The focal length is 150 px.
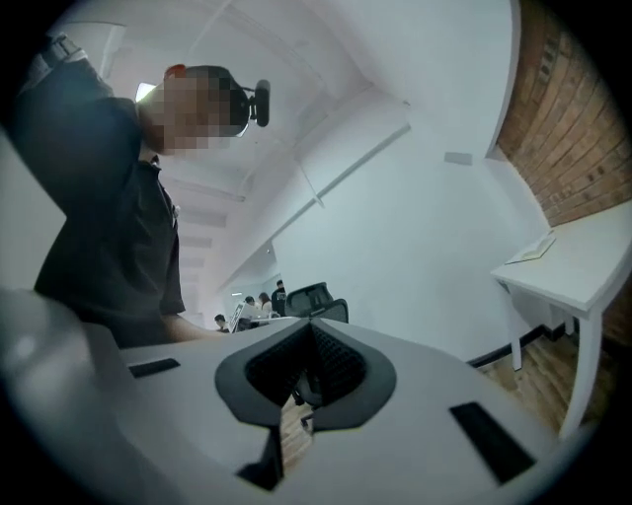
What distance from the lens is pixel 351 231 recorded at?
1.442 meters

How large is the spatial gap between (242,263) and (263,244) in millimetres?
796

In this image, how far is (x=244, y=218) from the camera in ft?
9.142

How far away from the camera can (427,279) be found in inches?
39.27

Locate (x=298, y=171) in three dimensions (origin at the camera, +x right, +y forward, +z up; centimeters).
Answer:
(-22.9, 191.6, 105.4)

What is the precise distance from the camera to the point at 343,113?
149.6cm

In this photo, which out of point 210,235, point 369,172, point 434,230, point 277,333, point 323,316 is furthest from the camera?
point 210,235

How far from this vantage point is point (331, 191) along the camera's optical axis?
1.618m

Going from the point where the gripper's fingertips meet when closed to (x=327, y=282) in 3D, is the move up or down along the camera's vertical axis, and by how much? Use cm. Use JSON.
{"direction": "down", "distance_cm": 32.3}

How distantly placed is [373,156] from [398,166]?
28.4cm

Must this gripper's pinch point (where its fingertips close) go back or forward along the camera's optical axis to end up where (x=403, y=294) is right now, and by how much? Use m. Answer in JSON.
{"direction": "forward", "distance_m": 0.998}

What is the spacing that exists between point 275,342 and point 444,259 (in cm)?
131.6

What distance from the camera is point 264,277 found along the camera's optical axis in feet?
10.760

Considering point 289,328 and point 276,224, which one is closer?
point 289,328

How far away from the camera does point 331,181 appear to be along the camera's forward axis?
5.152 feet

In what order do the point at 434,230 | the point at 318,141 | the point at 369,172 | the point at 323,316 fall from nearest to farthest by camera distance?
the point at 323,316 < the point at 434,230 < the point at 369,172 < the point at 318,141

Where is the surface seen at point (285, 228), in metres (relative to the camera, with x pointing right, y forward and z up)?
(-0.413, 2.057, 0.272)

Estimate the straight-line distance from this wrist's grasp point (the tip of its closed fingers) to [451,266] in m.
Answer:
1.294

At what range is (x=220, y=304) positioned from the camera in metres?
3.623

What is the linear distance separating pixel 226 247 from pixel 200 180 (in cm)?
162.5

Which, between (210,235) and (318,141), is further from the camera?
(210,235)

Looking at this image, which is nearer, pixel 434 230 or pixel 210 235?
pixel 434 230

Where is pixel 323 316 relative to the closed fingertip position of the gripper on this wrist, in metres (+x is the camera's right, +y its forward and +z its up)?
(0.056, 0.754, -0.364)

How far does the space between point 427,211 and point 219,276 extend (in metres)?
4.266

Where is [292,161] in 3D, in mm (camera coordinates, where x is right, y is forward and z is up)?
(-331, 2005, 1271)

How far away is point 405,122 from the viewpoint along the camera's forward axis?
1.049 m

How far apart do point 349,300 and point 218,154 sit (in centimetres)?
282.2
